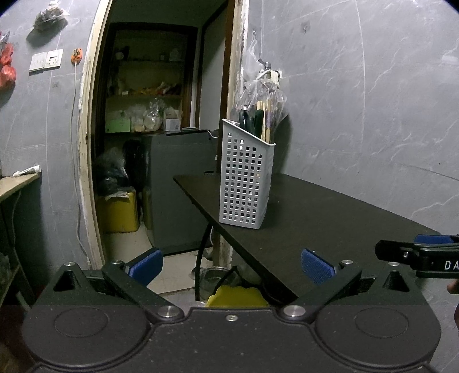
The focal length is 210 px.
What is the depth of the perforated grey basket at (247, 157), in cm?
33.3
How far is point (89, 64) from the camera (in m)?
0.62
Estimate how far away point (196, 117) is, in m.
1.98
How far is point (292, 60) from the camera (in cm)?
74.4
